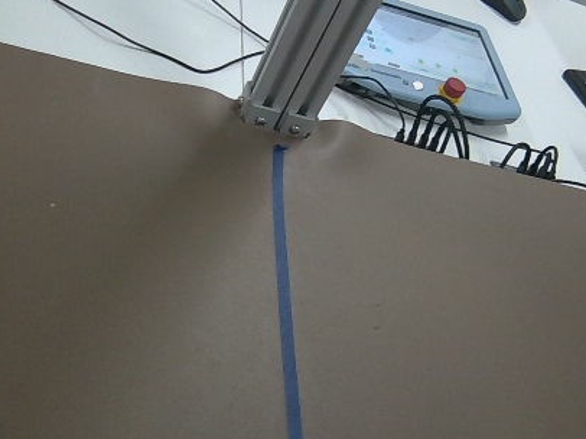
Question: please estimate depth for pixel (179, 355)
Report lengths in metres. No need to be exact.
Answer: Approximately 0.44 m

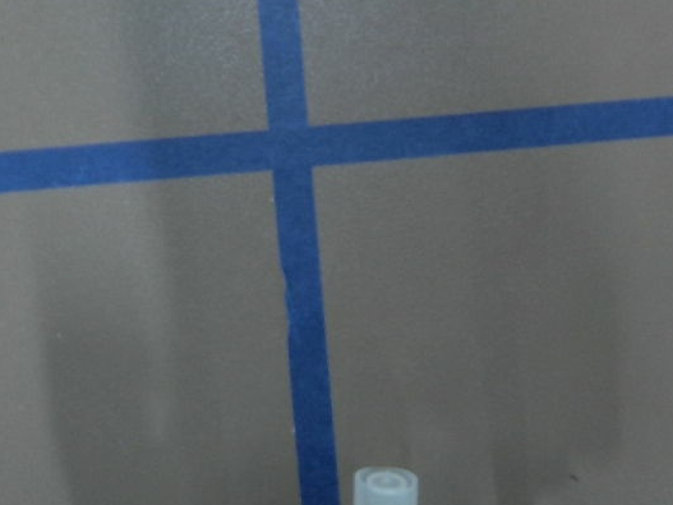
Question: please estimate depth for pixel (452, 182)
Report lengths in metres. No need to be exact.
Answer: Approximately 0.15 m

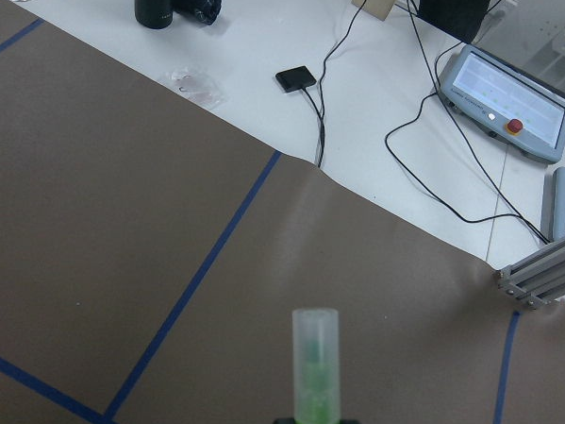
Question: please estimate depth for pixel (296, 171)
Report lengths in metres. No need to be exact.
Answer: Approximately 0.63 m

